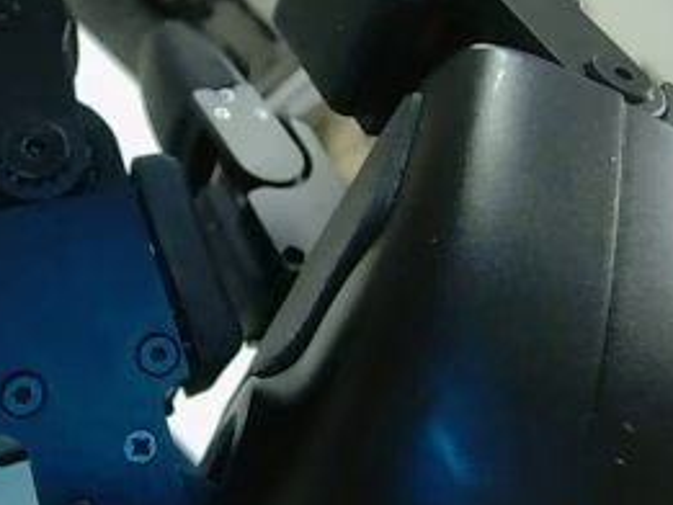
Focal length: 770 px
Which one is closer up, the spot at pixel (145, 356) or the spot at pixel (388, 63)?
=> the spot at pixel (145, 356)
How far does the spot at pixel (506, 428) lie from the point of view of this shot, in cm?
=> 6 centimetres
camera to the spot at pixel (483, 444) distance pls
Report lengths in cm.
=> 6 centimetres
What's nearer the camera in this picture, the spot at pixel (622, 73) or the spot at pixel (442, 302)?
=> the spot at pixel (442, 302)
